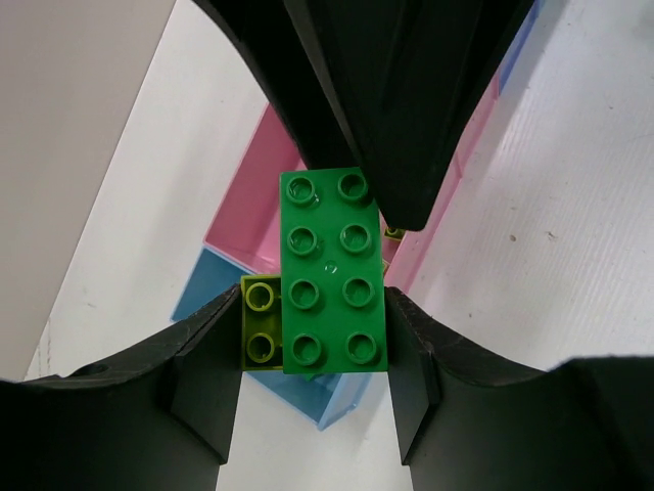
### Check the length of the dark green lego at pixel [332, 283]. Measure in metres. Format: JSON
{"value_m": 0.062}

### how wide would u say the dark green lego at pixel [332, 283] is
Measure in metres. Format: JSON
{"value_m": 0.031}

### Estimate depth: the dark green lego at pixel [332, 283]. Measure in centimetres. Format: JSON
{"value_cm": 12.2}

